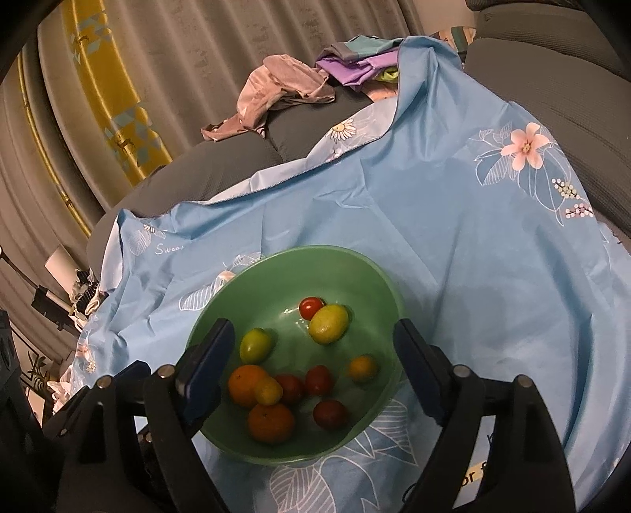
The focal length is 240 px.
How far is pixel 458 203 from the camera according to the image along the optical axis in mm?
331

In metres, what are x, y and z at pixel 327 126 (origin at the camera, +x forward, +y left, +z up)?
(0.515, -0.026, 0.311)

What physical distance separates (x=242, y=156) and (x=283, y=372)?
511 mm

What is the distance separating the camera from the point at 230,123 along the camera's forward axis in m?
0.576

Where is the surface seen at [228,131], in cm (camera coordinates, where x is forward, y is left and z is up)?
(54.0, 23.1, 32.9)

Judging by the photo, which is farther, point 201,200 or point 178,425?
point 201,200

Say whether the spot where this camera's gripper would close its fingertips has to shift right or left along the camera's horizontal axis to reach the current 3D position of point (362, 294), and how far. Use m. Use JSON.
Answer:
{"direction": "right", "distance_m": 0.044}

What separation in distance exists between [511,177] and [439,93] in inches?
10.33

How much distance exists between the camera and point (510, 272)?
222 mm

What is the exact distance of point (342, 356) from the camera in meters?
0.225

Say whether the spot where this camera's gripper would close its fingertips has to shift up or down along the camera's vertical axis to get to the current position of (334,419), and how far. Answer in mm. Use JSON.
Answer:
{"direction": "down", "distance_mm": 95}

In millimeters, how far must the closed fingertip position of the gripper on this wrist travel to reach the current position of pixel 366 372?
97

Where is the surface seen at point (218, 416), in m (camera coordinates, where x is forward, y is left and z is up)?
(0.169, 0.088, -0.141)

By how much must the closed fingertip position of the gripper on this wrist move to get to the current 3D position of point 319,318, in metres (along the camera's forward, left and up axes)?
(0.106, -0.002, -0.023)

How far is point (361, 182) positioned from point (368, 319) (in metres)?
0.289

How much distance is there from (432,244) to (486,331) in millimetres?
140

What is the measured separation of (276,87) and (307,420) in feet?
2.044

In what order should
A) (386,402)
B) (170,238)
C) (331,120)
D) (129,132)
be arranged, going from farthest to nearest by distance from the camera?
(129,132), (170,238), (331,120), (386,402)

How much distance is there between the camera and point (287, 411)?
0.179m

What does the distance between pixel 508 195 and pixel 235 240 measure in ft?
1.715

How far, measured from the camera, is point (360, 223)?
0.376 metres

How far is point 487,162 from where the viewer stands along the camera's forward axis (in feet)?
1.159

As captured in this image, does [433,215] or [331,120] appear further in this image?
[331,120]

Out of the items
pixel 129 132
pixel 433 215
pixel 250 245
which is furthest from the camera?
pixel 129 132

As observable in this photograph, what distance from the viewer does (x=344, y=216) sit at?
1.315 ft

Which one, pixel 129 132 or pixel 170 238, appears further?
pixel 129 132

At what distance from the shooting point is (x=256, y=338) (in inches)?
9.74
